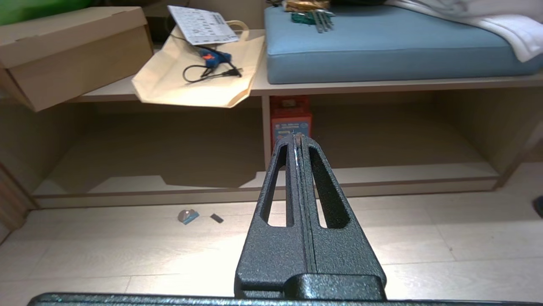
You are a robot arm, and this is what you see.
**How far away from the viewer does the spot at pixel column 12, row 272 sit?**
77.9 cm

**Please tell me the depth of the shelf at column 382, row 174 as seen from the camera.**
94.7 cm

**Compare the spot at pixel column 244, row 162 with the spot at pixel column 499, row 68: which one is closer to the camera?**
The spot at pixel column 499, row 68

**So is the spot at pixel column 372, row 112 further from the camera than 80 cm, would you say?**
Yes

